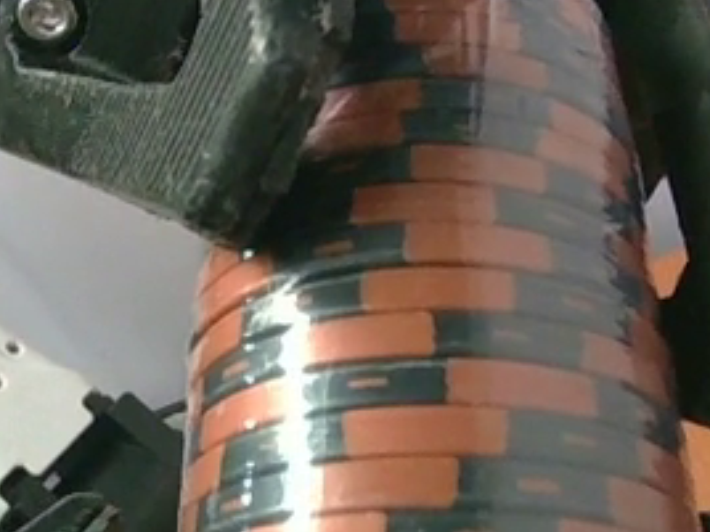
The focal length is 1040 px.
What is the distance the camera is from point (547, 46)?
8.9 cm

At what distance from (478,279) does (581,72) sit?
1.09 inches

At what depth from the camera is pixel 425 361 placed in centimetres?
7.0

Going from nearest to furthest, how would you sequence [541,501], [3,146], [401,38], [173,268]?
[541,501], [401,38], [3,146], [173,268]

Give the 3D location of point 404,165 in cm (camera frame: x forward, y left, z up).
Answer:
(7.9, -0.4, 0.8)

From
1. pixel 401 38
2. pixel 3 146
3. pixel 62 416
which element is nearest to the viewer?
pixel 401 38

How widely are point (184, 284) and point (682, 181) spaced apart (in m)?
0.64

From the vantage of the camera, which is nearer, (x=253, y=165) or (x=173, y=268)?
(x=253, y=165)

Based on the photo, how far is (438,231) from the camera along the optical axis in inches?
2.97

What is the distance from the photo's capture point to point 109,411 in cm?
40.9

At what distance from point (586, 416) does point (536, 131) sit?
0.080 ft

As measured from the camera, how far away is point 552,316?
7.4 cm

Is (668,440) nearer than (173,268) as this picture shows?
Yes

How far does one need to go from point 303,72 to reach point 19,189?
66.4 cm

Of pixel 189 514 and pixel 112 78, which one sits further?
pixel 112 78

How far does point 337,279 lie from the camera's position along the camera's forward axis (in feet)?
0.25

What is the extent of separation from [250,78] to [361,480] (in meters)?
0.03

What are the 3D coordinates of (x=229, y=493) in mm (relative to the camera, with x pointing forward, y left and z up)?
(73, 9, -16)

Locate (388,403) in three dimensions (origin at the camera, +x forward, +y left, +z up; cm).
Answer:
(6.9, -0.2, -0.9)

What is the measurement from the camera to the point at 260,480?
0.233 ft

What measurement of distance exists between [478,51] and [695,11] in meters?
0.04

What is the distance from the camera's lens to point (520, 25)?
0.09 meters

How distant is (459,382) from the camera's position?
69 mm
